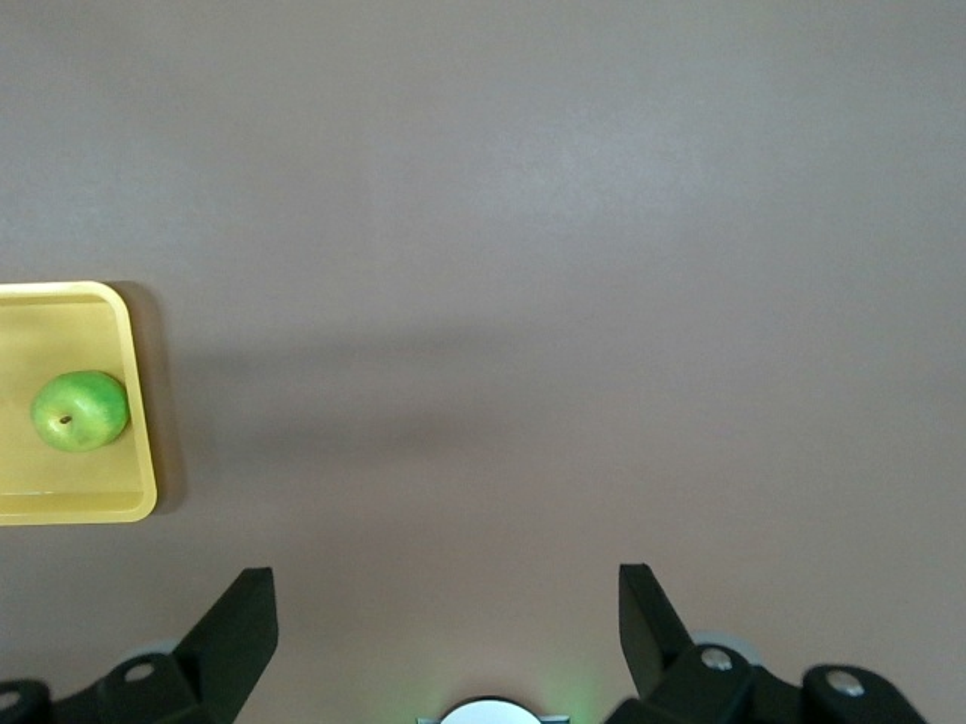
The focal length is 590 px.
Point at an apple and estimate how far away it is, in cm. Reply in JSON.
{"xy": [79, 411], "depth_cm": 57.0}
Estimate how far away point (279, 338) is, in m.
0.621
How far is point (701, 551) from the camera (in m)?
0.655
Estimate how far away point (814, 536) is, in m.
0.646
